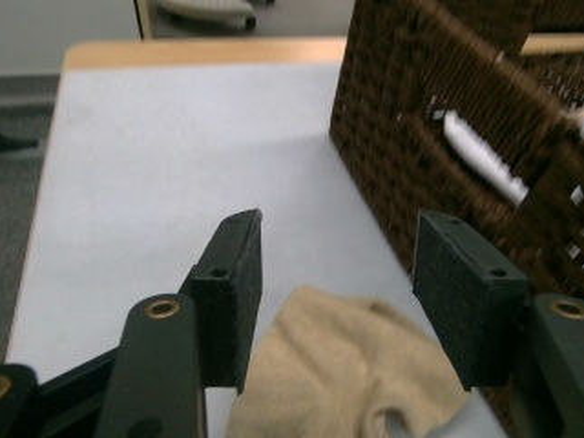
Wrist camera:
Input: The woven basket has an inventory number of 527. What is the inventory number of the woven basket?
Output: The inventory number of the woven basket is 527.
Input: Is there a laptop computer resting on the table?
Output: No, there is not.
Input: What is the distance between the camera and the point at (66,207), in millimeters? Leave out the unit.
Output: 243
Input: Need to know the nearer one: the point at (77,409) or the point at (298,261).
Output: point at (77,409)
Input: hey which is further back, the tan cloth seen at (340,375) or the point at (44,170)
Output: point at (44,170)
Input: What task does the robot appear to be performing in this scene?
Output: The gripper appears to be positioned to pick up or release a piece of fabric on the table.
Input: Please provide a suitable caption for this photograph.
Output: An open robotic gripper hovers above a tan cloth on a white tabletop beside a dark brown woven basket.
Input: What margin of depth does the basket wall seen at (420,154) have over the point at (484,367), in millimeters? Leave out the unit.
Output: 130
